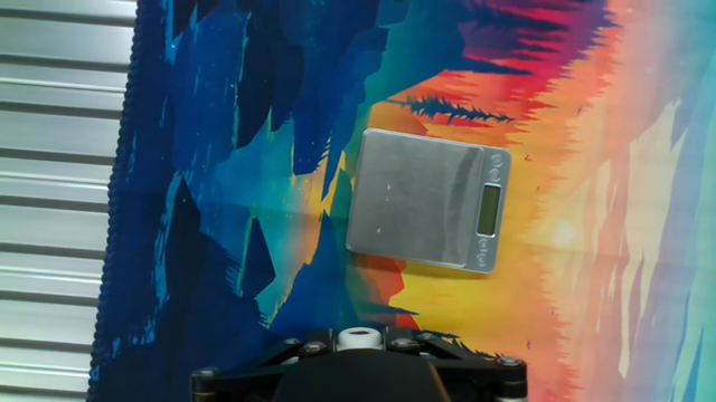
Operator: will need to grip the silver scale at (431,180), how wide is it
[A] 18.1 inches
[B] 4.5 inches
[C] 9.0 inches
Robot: [B]
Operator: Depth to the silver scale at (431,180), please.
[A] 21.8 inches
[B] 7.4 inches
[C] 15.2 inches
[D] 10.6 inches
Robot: [C]
